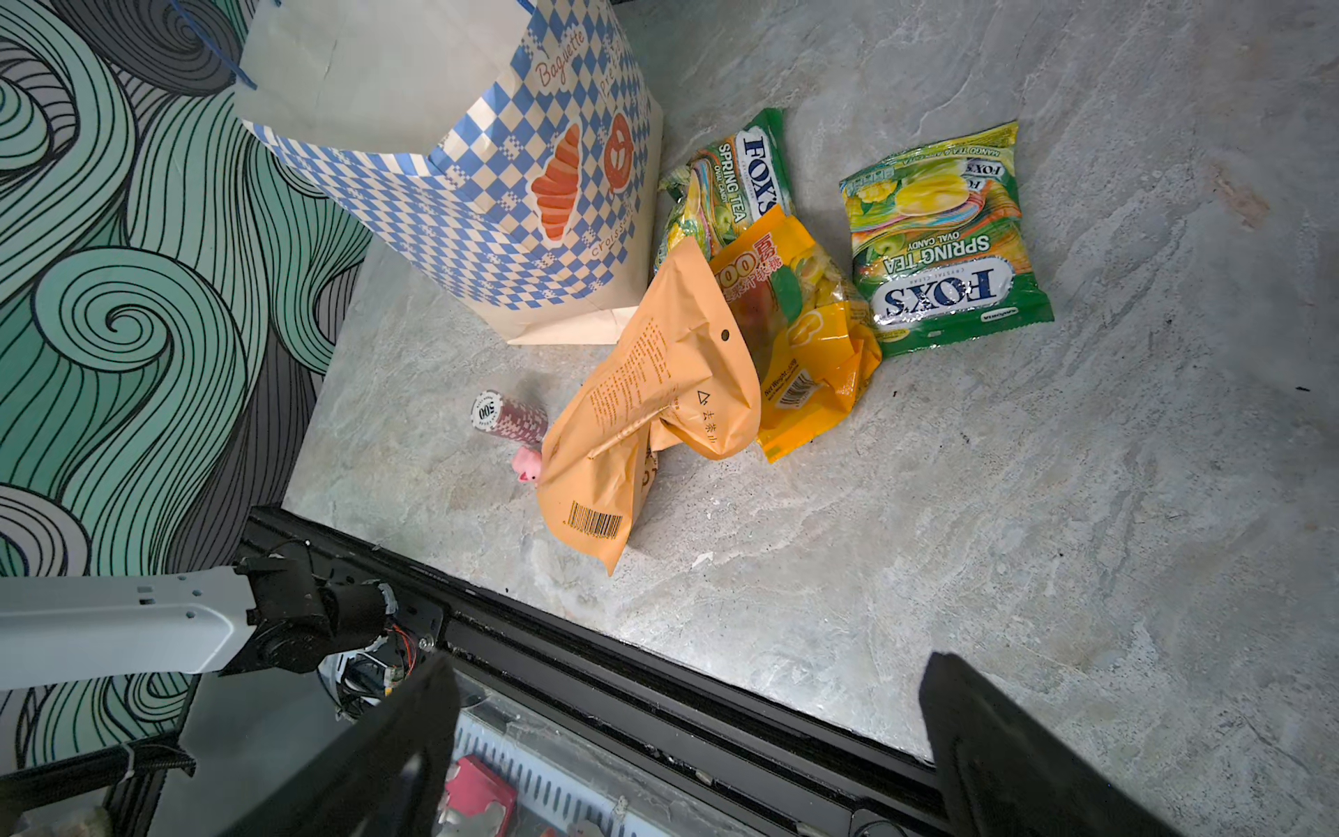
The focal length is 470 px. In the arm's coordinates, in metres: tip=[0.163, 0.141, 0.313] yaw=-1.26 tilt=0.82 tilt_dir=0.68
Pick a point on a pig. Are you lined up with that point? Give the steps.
Pig: pixel (527, 464)
Going straight down, the gripper lands at: (827, 589)
Offset right in the image ≈ -0.282 m
Offset up in the image ≈ 0.109 m
Image right, in the arm's axes = (cos(yaw), sin(yaw)) = (cos(-1.26), sin(-1.26)) = (0.306, -0.952)
Image up, in the arm's axes = (-sin(yaw), cos(yaw)) = (0.952, 0.306)
Move = offset right * image right + offset up * image up = -0.282 * (0.306, -0.952) + 0.109 * (0.952, 0.306) = (0.017, 0.302) m
New position = tip + move = (0.163, 0.141) + (0.017, 0.302) = (0.180, 0.443) m
Distance to move = sqrt(0.017^2 + 0.302^2) = 0.302 m
Lined up (within 0.02 m)? 0.302 >= 0.02, so no
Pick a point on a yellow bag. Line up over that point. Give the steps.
Yellow bag: pixel (804, 319)
Going straight down, the gripper lands at: (827, 589)
Offset right in the image ≈ 0.006 m (measured in the arm's xy plane; from this camera angle, the point appears left of the landing spot)
Offset up in the image ≈ 0.188 m
Image right, in the arm's axes = (cos(yaw), sin(yaw)) = (cos(-1.26), sin(-1.26)) = (0.306, -0.952)
Image up, in the arm's axes = (-sin(yaw), cos(yaw)) = (0.952, 0.306)
Move = offset right * image right + offset up * image up = 0.006 * (0.306, -0.952) + 0.188 * (0.952, 0.306) = (0.181, 0.052) m
New position = tip + move = (0.163, 0.141) + (0.181, 0.052) = (0.344, 0.193) m
Distance to move = sqrt(0.181^2 + 0.052^2) = 0.188 m
Lined up before the move (within 0.02 m)? 0.188 >= 0.02, so no
